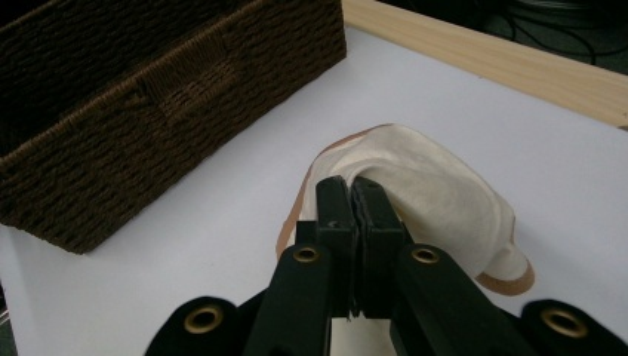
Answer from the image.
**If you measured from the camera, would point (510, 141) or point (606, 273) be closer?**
Point (606, 273), it seems.

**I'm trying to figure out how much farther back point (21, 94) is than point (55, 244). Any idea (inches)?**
Around 4.9 in, I think.

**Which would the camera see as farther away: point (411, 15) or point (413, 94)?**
Looks like point (411, 15).

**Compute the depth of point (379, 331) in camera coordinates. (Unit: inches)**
Looks like 3.1 in.

